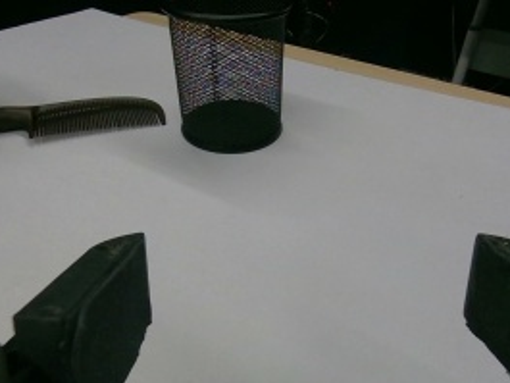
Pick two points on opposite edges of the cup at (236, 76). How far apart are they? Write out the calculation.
Real size ~ 7.6 cm
Opposite edges: (176, 76), (281, 76)
Size in pixels = 281 - 176 = 105 px
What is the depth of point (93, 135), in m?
0.335
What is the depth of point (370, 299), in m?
0.218
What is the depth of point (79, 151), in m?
0.319
